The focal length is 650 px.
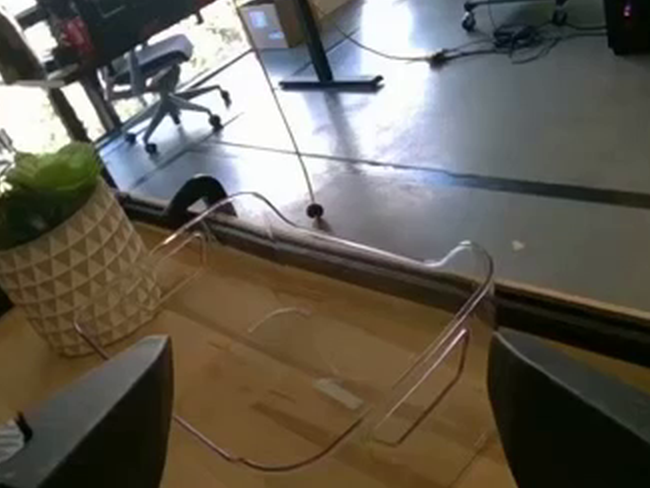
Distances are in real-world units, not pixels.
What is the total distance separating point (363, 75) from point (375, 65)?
12.8 centimetres

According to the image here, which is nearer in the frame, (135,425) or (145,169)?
(135,425)

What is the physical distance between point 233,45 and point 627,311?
409.7 centimetres

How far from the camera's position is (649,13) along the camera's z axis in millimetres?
2744

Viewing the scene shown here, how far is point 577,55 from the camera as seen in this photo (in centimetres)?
299.2

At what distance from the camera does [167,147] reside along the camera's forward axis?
367.9cm

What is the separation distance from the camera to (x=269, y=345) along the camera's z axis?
20.44 inches

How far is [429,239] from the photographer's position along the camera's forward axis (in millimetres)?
2154

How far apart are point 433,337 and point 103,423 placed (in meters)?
0.41

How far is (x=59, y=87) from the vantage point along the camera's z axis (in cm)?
238.0

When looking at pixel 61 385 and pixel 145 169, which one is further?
pixel 145 169

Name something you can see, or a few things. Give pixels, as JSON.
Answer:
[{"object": "clear basket", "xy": [325, 389]}]

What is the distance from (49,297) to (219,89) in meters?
3.52

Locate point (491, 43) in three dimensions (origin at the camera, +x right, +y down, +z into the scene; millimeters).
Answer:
(857, -1048, 3445)

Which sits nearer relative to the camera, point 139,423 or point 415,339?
point 139,423

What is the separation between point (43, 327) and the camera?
1.889 feet

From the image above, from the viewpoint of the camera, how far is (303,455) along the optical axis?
1.364 ft

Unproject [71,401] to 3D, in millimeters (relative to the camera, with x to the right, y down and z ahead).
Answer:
(-30, 19, 75)
